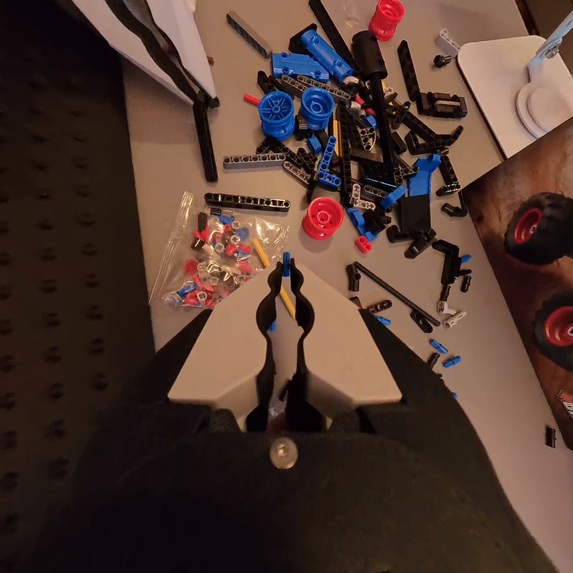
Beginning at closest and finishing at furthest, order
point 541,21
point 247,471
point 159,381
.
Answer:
point 247,471 → point 159,381 → point 541,21

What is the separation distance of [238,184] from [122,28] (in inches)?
4.58

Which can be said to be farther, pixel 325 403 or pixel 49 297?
pixel 49 297

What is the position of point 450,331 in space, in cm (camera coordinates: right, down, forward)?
(15.0, 4.1, 22.0)

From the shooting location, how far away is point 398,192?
0.220 meters

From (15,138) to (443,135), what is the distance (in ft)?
1.195

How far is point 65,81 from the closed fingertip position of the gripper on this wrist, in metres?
0.215

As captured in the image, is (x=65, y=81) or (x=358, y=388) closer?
(x=358, y=388)

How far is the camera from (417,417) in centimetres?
6.0

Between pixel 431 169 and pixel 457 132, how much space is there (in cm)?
6.5

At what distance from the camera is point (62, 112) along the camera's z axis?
0.174 m

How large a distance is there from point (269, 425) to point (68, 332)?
0.481 ft

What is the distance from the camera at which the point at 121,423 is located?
58mm

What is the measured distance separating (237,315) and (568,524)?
34.2 cm

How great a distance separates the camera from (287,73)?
232mm

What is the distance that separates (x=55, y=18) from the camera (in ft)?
0.607

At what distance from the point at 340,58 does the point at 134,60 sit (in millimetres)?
188

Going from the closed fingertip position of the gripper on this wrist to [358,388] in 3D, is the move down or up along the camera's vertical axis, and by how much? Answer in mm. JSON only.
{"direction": "down", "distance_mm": 43}

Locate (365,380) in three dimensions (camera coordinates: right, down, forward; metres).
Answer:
(0.022, 0.027, 0.068)

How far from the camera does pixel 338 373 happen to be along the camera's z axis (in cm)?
7.0

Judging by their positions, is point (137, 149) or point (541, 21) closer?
point (137, 149)

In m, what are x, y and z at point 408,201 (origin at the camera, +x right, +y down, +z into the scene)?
(0.114, -0.079, 0.225)

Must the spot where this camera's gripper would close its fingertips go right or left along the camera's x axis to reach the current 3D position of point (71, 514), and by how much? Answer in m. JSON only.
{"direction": "left", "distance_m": 0.041}

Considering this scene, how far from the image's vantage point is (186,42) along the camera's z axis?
0.164 m

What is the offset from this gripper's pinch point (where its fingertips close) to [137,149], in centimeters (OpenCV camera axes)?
(-12.4, -9.8, 4.6)

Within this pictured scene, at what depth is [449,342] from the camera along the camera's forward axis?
21.8cm

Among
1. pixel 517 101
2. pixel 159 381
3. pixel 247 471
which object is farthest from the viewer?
pixel 517 101
